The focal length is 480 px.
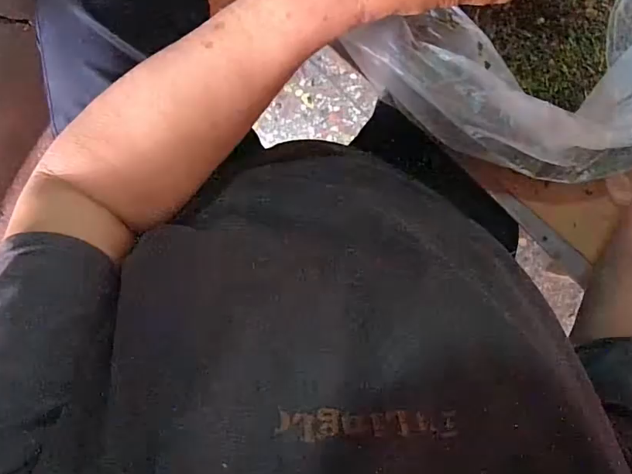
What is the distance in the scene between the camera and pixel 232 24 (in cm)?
21.9

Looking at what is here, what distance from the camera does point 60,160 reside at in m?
0.230

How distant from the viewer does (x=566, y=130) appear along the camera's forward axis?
28.1 centimetres

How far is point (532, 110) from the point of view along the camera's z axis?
0.895 ft

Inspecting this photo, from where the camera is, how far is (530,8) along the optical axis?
30.9 cm

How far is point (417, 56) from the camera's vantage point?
0.265 meters

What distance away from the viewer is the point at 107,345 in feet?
0.602

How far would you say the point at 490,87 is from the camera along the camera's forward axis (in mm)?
271

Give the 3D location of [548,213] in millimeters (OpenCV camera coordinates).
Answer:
(201, -18, 377)

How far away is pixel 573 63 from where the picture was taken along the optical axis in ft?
0.995

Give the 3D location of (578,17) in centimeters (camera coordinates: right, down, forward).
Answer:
(21.5, -17.9, 31.8)

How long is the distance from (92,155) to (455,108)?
0.209 metres

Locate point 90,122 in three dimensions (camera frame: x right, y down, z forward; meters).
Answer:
(-0.122, -0.058, 0.229)
